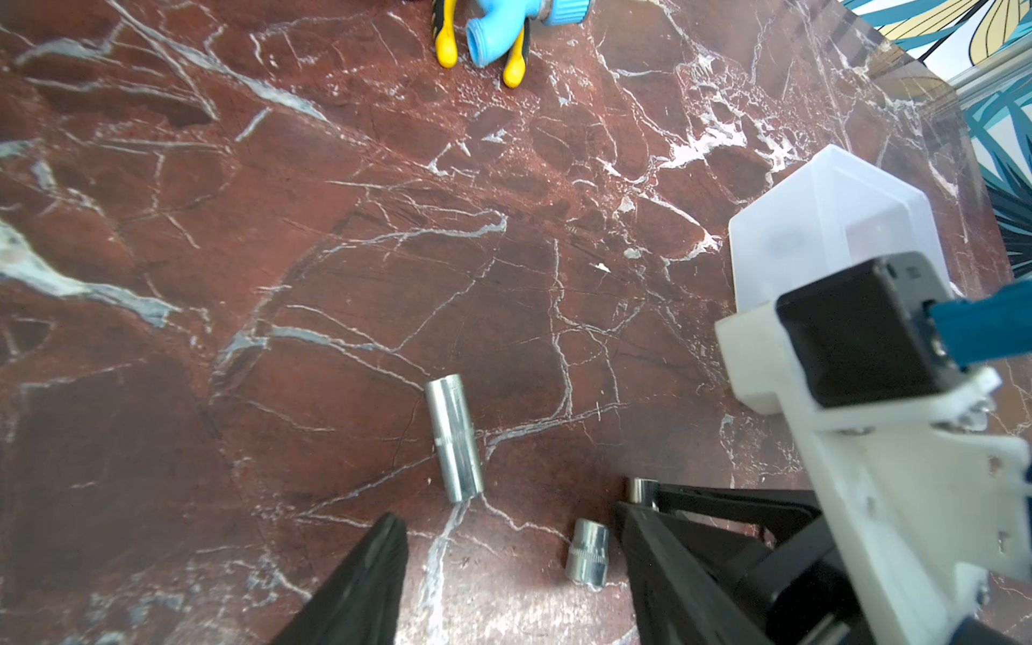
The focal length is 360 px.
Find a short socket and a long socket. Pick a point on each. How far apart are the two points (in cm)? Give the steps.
Short socket: at (587, 553), depth: about 16.2 cm
Long socket: at (453, 438), depth: about 15.0 cm
Gap in the image plane: about 7.8 cm
Depth gap = 16.2 - 15.0 = 1.2 cm
Distance = sqrt(gap in the image plane^2 + depth gap^2) = sqrt(7.8^2 + 1.2^2) = 7.9 cm
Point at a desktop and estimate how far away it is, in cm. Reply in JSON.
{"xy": [278, 251], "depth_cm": 15.4}
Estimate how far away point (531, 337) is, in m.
0.19
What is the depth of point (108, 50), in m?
0.15
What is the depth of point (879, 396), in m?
0.08
